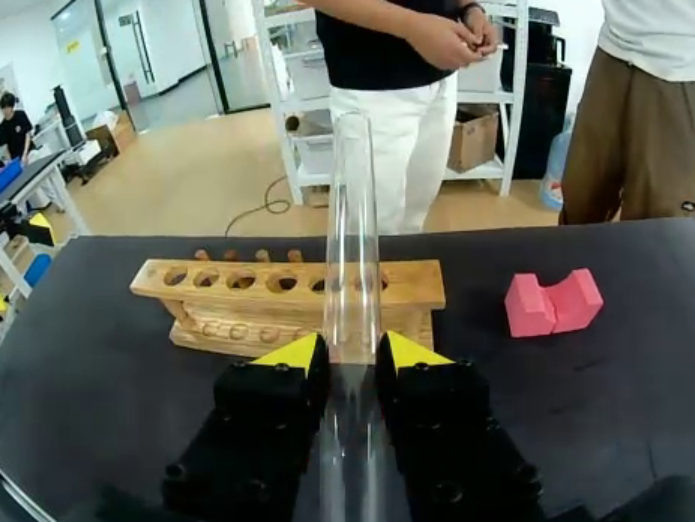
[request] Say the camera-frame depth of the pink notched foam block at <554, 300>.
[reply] 0.24 m
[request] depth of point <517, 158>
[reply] 1.55 m
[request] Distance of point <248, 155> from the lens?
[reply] 2.26 m
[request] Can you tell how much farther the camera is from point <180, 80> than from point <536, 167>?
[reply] 1.85 m
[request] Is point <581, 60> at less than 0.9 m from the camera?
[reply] no
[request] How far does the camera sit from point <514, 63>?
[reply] 1.13 m
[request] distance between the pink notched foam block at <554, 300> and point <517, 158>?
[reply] 1.64 m
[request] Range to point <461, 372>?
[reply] 0.08 m
